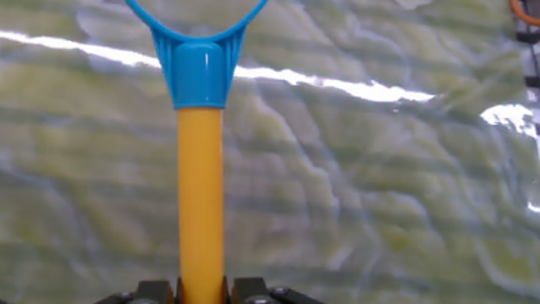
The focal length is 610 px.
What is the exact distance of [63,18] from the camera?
379 millimetres

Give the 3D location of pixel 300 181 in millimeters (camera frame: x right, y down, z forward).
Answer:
(19, 18, 392)

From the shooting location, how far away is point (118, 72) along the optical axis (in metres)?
0.378

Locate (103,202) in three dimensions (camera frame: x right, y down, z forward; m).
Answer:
(-0.095, 0.029, 0.346)

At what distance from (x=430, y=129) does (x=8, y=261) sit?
11.26 inches

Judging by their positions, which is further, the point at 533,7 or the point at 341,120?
the point at 533,7

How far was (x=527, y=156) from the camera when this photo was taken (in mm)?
456

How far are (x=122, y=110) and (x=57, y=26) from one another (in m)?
0.070

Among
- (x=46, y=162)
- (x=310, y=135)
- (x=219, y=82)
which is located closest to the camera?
(x=219, y=82)

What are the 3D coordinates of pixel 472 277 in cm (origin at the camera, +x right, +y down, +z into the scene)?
(12.7, 7.8, 40.6)

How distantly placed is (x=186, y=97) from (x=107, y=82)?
23.2 centimetres

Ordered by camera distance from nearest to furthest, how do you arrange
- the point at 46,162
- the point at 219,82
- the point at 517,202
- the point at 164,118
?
the point at 219,82 < the point at 46,162 < the point at 164,118 < the point at 517,202

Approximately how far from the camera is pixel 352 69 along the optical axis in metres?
0.435

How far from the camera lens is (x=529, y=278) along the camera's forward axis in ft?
1.377

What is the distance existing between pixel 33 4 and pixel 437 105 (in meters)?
0.285

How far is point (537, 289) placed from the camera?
16.49 inches

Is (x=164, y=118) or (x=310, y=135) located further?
(x=310, y=135)

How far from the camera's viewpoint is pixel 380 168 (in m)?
0.414

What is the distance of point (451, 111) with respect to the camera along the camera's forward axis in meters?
0.449

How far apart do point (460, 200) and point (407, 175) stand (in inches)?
1.54

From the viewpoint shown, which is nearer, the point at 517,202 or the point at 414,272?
the point at 414,272

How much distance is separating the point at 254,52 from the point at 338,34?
0.222 ft

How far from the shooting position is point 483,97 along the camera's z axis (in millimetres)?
463
